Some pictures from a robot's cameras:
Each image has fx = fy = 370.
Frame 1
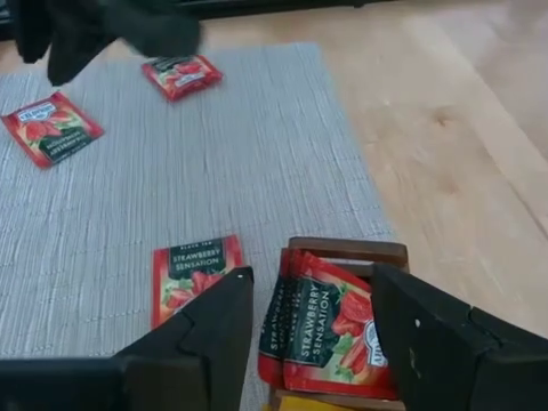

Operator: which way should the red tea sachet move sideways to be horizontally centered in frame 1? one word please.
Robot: right
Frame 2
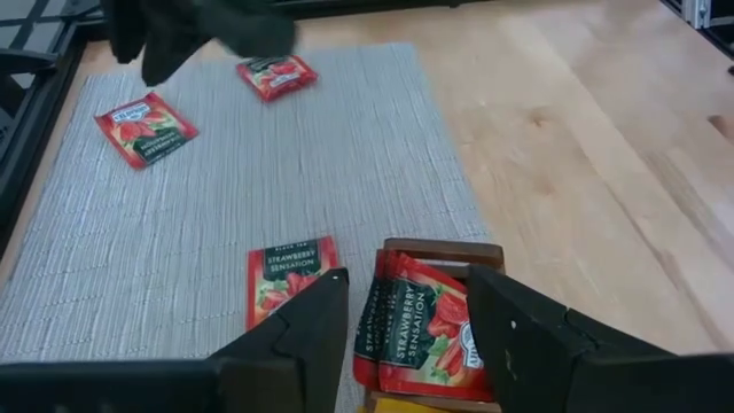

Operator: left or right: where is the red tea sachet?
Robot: left
